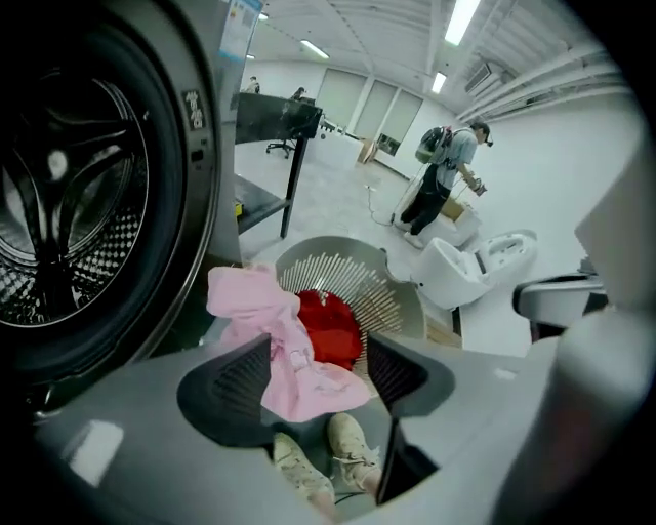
[request] For this image, determine the depth of pixel (303, 224). [centimeters]
[reply] 137 cm.
[request] dist pixel (253, 291) to pixel (288, 136) (centimeters)?
[reply] 60 cm.
[request] Where along the depth axis is pixel (300, 219), counting from the camera (centimeters)?
[reply] 139 cm.
[request] Which is nearest the camera out of pixel (253, 291) and pixel (347, 365)?
[reply] Pixel (253, 291).
[request] Please tell me the depth of pixel (353, 227) as seen from the camera. [centimeters]
[reply] 160 cm.
[request] What is the direct line distance between pixel (347, 365) and pixel (303, 224) (centimeters)?
[reply] 118 cm.
[request] How far back from the lens is pixel (306, 230) (centimeters)?
[reply] 133 cm.
[request] Guess how far pixel (288, 136) is from the lens. [centimeters]
[reply] 50 cm.
